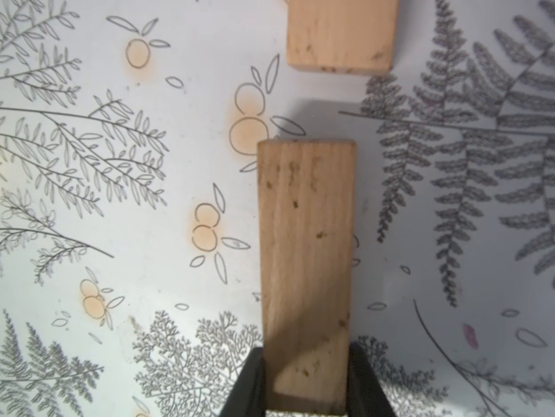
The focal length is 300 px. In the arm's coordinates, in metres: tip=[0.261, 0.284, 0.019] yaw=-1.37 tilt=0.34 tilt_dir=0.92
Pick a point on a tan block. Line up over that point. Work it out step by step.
Tan block: pixel (305, 257)
Where the gripper would land: (304, 363)
Gap right in the picture ≈ 0.002 m
Gap up in the picture ≈ 0.037 m
Picture right, in the arm's axes = (cos(yaw), sin(yaw)) = (cos(-1.37), sin(-1.37)) = (0.199, -0.980)
Picture up, in the arm's axes = (-sin(yaw), cos(yaw)) = (0.980, 0.199)
Move = gap right × picture right + gap up × picture up = 0.002 × (0.199, -0.980) + 0.037 × (0.980, 0.199) = (0.037, 0.005) m
New position = tip + move = (0.261, 0.284) + (0.037, 0.005) = (0.298, 0.289) m
Length of the move = √(0.037² + 0.005²) = 0.037 m
Lined up already (within 0.02 m)? 0.037 ≥ 0.02, so no
